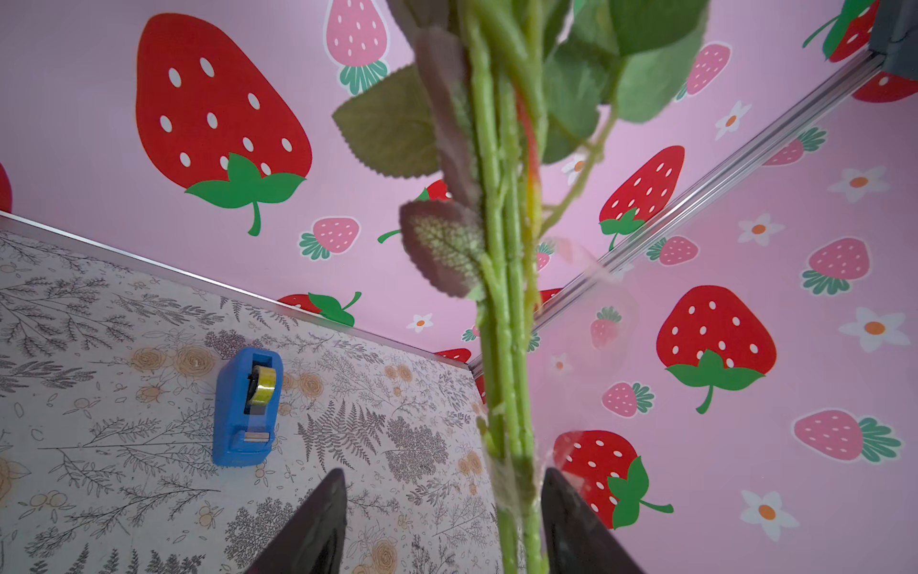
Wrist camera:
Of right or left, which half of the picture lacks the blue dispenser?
right

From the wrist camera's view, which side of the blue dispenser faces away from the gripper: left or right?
left

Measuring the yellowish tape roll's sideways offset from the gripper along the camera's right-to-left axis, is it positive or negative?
positive

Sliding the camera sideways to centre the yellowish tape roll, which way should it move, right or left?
left

